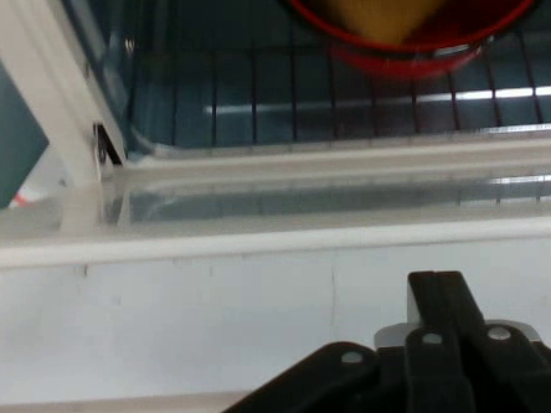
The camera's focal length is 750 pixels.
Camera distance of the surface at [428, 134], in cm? 45.4 centimetres
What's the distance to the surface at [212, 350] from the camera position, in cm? 39.3 centimetres
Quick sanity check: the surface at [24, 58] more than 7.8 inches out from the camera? yes
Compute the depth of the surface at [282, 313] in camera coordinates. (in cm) 40.1 centimetres
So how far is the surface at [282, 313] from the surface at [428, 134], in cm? 14.5 centimetres
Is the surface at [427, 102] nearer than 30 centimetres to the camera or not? no
